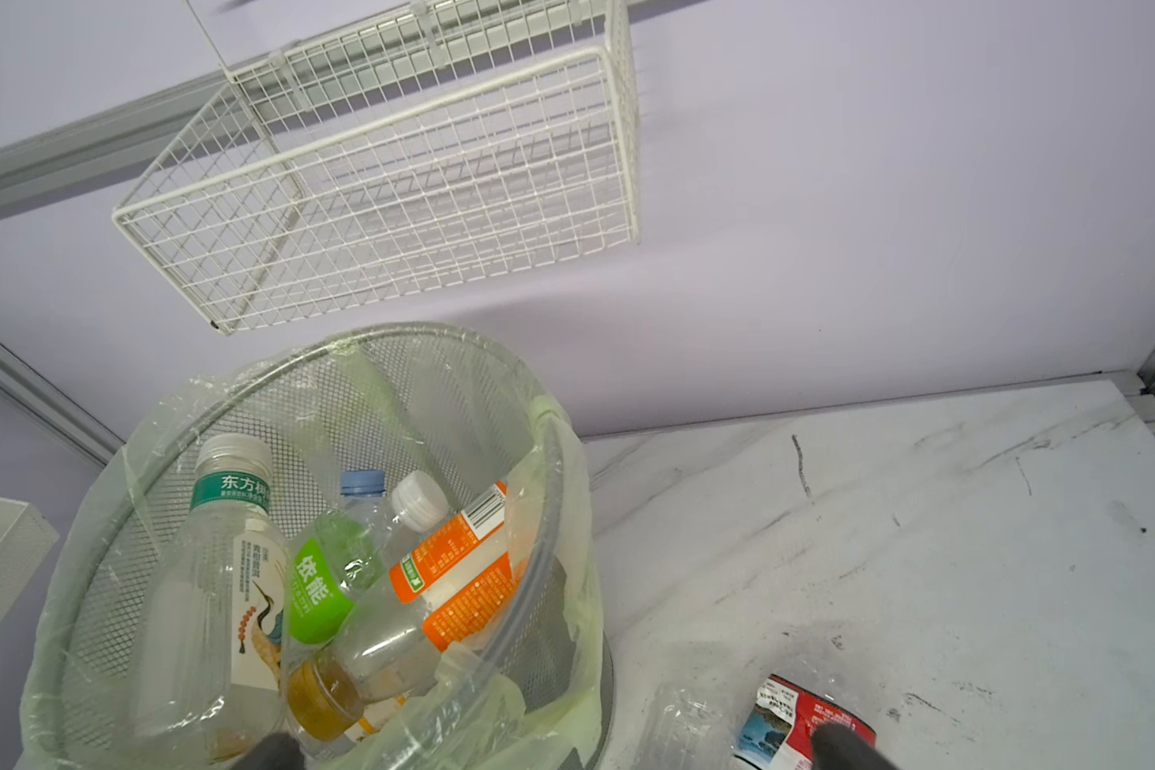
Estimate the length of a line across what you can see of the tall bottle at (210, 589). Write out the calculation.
Real size ≈ 16.5 cm
Endpoints: (204, 761), (217, 436)
Apparent size = √((217 − 204)² + (761 − 436)²) = 325 px
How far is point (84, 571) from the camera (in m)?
0.278
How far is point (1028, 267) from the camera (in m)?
0.444
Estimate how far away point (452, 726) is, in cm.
18.2
